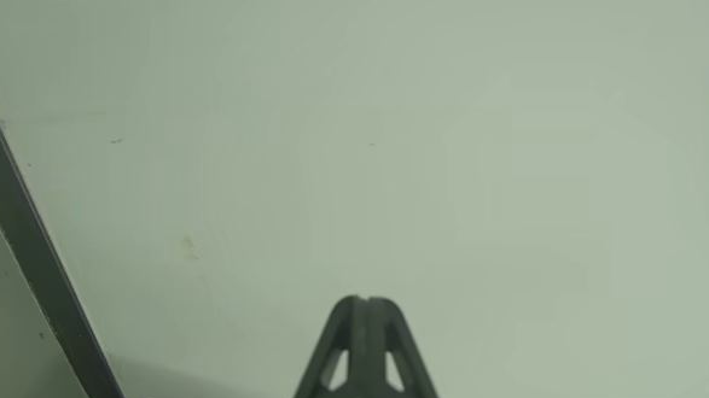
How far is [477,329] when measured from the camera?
2.124ft

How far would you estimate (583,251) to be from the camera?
1.946ft

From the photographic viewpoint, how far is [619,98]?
1.730 ft

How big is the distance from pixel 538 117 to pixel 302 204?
243mm

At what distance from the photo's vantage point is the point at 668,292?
0.60 m

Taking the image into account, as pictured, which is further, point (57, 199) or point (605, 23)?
point (57, 199)

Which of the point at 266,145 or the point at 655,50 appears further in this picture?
the point at 266,145

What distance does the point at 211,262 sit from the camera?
2.117 ft

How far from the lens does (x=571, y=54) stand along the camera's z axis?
52.0cm

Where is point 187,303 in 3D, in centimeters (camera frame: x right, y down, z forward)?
(-19.4, 12.3, 67.3)

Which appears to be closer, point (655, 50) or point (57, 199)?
point (655, 50)

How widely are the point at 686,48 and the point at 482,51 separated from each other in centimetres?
17.0

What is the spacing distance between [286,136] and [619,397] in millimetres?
495

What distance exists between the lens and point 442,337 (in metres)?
0.66

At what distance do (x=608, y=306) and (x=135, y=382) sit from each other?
1.938ft

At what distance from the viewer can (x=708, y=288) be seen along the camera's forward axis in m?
0.59

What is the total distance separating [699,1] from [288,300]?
482 millimetres

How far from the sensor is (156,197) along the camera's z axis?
617 millimetres

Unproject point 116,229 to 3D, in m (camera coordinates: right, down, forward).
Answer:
(-0.258, 0.034, 0.638)

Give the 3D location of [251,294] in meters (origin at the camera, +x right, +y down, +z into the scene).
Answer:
(-0.115, 0.111, 0.658)

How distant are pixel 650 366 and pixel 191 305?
1.774 ft
